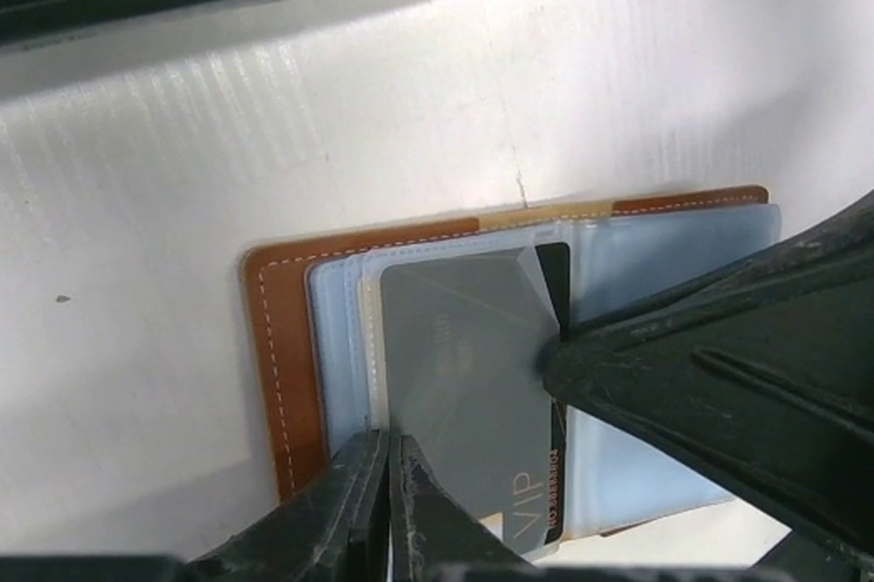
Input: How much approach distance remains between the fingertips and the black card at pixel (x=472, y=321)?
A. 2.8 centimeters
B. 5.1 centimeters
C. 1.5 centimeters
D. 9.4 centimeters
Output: A
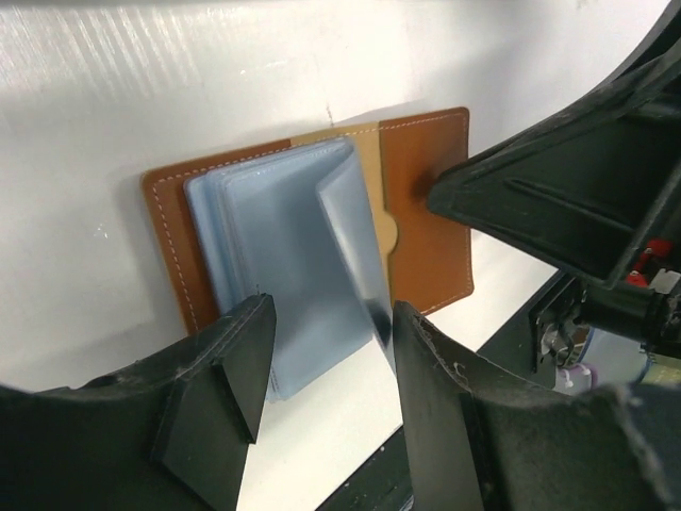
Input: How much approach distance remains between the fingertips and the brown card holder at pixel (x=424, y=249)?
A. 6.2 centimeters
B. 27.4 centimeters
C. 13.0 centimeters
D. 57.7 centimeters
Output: A
